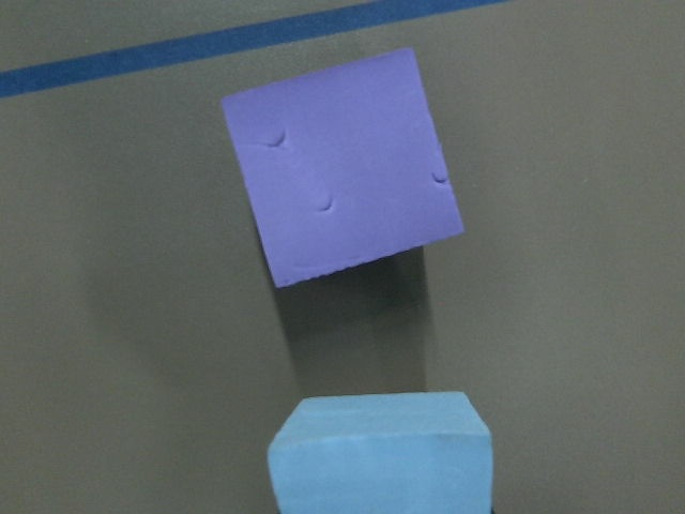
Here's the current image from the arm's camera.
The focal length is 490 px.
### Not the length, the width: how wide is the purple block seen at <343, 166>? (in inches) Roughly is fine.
2

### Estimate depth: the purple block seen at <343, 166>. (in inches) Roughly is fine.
6

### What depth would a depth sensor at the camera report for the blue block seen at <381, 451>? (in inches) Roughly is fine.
5

